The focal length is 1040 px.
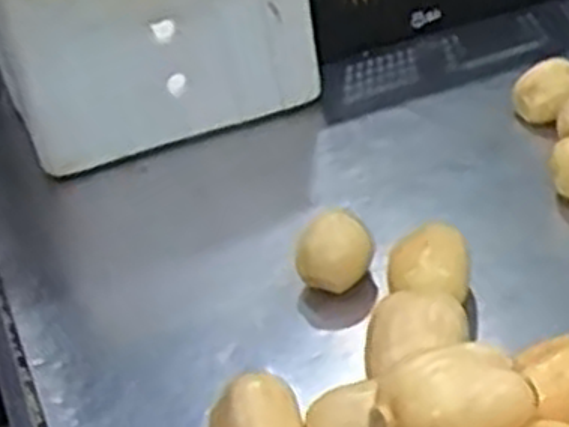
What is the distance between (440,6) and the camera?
1471 millimetres

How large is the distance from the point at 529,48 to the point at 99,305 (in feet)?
2.33

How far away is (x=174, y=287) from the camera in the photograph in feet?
3.50

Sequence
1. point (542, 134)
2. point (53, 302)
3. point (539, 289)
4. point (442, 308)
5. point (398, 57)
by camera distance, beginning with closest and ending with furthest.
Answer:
point (442, 308) < point (539, 289) < point (53, 302) < point (542, 134) < point (398, 57)

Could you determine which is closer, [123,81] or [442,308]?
[442,308]

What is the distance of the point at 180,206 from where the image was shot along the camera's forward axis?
116.9 centimetres

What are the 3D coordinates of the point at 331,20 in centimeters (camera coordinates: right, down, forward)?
(6.2, -25.5, 138.8)

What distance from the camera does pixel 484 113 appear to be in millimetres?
1250

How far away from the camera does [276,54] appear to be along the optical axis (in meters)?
1.26

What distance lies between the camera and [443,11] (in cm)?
147.6

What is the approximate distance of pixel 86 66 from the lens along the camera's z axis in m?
1.19

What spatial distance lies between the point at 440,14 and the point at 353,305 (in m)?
0.62

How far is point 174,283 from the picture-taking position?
3.511ft

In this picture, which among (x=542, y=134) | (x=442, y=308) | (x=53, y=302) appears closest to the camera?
(x=442, y=308)

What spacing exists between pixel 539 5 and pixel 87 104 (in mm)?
674

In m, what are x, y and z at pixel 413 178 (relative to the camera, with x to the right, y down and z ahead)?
(0.143, -0.039, 1.151)

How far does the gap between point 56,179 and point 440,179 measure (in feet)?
1.48

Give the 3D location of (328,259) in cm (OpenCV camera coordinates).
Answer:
(4.2, 4.4, 100.5)

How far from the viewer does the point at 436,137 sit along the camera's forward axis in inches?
47.62

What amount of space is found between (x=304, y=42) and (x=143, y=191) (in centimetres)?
26.3

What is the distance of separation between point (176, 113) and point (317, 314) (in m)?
0.38

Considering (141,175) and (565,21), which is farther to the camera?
(565,21)

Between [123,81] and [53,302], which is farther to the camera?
[123,81]
